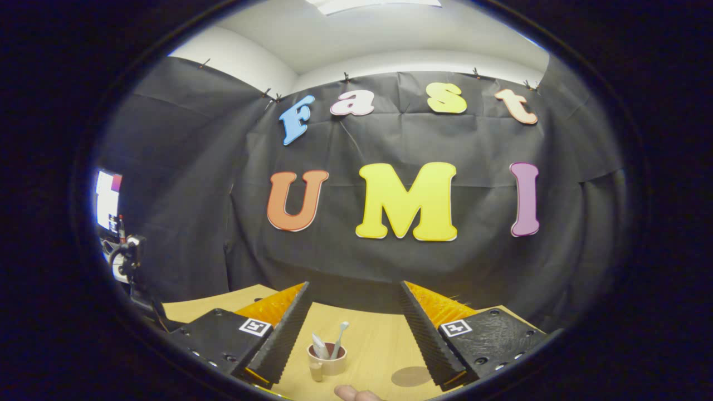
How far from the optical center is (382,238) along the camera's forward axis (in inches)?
24.25

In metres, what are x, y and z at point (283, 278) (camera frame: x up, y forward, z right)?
(-0.377, 0.698, -0.342)

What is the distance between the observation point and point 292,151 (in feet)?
2.846

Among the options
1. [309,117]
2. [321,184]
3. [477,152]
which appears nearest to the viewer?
[477,152]

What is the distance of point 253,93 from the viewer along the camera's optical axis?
942 mm

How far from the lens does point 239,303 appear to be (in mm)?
492

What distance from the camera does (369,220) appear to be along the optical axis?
64.5 cm

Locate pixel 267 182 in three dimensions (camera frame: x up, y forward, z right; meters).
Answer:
(0.135, 0.858, -0.484)

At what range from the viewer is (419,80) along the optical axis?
71.2 centimetres

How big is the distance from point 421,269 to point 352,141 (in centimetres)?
64.8

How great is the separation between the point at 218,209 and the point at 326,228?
2.302 ft

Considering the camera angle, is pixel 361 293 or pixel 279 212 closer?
pixel 361 293

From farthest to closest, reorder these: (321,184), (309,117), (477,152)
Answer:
(309,117), (321,184), (477,152)

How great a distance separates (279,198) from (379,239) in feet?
1.680

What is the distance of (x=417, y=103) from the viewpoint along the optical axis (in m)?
0.697

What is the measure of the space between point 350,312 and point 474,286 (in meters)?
0.484

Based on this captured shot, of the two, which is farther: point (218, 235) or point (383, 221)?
point (218, 235)

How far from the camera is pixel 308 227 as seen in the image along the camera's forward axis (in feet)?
2.322

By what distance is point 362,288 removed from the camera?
1.960 feet

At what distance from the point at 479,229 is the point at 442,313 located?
0.537 m

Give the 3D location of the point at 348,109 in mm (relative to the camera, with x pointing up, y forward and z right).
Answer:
(566, 808, -51)

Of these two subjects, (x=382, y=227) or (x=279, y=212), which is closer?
(x=382, y=227)

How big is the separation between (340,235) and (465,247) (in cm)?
45.6
